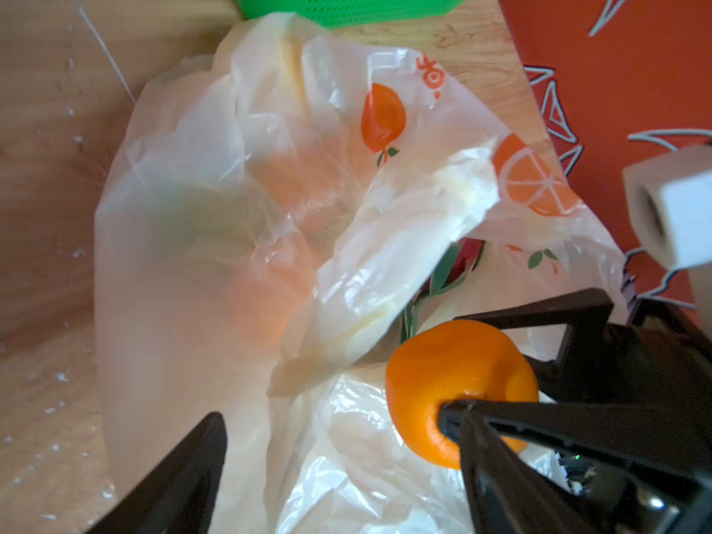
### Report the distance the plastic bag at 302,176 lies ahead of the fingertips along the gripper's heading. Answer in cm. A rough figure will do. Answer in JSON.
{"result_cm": 12}

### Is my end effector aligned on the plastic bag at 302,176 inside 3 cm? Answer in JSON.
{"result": false}

